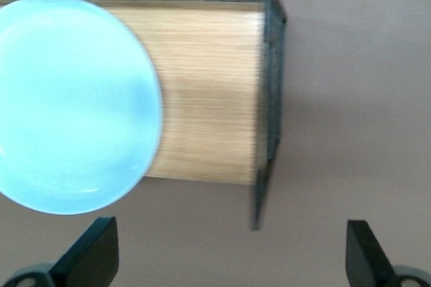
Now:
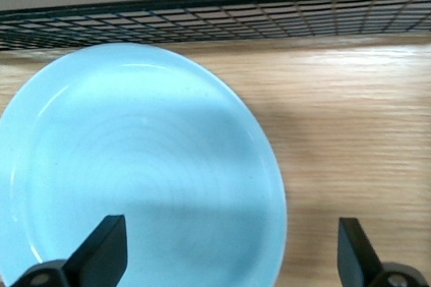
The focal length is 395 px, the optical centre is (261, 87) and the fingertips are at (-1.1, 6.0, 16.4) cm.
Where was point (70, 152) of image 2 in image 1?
[18, 70]
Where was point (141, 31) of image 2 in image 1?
out of view
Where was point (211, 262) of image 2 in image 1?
[115, 148]
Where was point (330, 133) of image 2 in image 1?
[197, 66]
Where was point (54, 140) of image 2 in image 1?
[6, 62]
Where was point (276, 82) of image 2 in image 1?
[164, 30]
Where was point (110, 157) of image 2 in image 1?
[47, 75]
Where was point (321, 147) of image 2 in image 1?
[191, 74]
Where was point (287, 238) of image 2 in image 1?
[163, 133]
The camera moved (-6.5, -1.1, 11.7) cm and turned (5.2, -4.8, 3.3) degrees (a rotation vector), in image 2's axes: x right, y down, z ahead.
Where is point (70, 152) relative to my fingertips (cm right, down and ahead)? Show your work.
In image 1: (18, 70)
Lens distortion: small
Corrected for the turn = (18, 70) rotated by (-5.2, 4.8, -3.3) degrees = (62, 118)
Disparity in y = 118 - 152 = -34 px
Pixels from centre = 118 - 87 = 31 px
Depth = (focal length * move down - pixels from centre * move ahead) / disparity = (395 * (-1.1) - 31 * 11.7) / (-34) = (-434.5 - 362.7) / (-34) = -797.2 / (-34) = 23.4 cm
Right of the camera = (x - centre x) * depth / focal length = (70 - 261) * 23.4 / 395 = -11.3 cm
Down from the camera = (y - centre y) * depth / focal length = (152 - 87) * 23.4 / 395 = 3.9 cm
From the fingertips = (right, down, depth) - fingertips = (-11.3, 3.9, 23.4) - (-1.1, 6.0, 16.4) = (-10.2, -2.1, 7.0) cm
Between the fingers? no
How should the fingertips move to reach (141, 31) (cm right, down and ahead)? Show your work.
In image 1: out of view, so can't triangulate
Estimated depth ~ 18.7 cm
Right of the camera = (x - centre x) * depth / focal length = (141 - 261) * 18.7 / 395 = -5.7 cm
Down from the camera = (y - centre y) * depth / focal length = (31 - 87) * 18.7 / 395 = -2.7 cm
From the fingertips = (right, down, depth) - fingertips = (-5.7, -2.7, 18.7) - (-1.1, 6.0, 16.4) = (-4.6, -8.7, 2.3) cm
Between the fingers? no
